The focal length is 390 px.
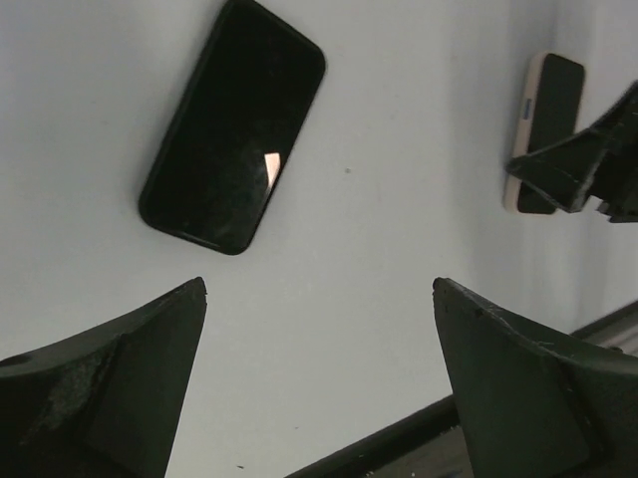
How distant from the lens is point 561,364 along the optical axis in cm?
6.9

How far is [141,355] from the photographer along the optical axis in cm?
9.8

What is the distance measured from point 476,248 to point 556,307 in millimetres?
169

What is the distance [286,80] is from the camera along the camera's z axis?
0.824ft

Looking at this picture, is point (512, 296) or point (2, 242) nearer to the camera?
point (2, 242)

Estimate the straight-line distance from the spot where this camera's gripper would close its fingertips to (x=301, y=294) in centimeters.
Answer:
15.2

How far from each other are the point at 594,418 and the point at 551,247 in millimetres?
423

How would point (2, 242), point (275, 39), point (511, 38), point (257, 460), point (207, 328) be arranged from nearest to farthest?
point (2, 242)
point (275, 39)
point (207, 328)
point (257, 460)
point (511, 38)

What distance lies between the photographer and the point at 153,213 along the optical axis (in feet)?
0.762

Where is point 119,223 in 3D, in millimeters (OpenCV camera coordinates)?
(-123, -11, 234)

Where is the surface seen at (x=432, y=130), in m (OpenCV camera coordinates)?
(0.091, -0.093, 0.323)

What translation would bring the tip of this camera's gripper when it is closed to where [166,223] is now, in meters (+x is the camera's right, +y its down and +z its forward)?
(-0.093, -0.029, 0.088)

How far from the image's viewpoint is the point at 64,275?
226 mm

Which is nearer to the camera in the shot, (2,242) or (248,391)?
(2,242)

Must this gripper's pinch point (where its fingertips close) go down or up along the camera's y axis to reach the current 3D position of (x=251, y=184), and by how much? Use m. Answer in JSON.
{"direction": "up", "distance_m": 0.055}

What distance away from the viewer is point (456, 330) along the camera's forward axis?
0.123 meters

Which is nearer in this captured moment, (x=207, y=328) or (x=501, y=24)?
(x=207, y=328)

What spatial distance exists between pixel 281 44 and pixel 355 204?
124 millimetres

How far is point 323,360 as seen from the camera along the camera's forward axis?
321 mm

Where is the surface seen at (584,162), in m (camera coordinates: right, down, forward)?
(0.206, -0.062, 0.302)

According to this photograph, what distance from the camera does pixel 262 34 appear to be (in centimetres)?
23.9

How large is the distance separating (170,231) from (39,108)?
93 millimetres

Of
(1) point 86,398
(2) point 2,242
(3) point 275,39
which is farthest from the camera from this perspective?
(3) point 275,39

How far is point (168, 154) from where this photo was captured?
0.230 m

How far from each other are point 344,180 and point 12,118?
0.203 metres

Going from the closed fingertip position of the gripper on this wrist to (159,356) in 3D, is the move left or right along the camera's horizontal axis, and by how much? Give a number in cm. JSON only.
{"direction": "left", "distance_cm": 4.4}

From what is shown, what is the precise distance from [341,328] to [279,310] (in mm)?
60
